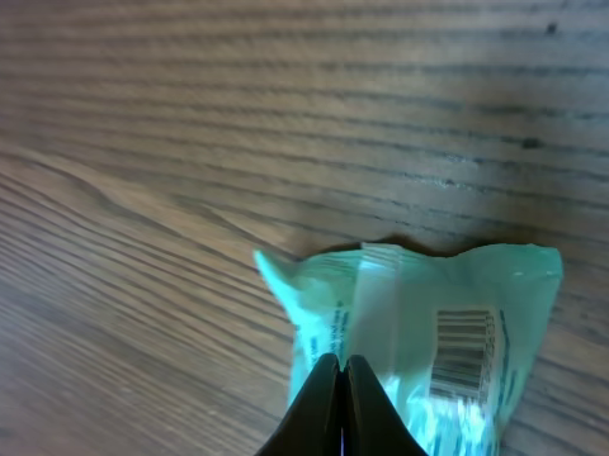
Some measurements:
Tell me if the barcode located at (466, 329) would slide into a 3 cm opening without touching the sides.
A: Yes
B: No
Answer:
A
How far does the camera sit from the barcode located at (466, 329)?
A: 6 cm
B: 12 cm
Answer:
B
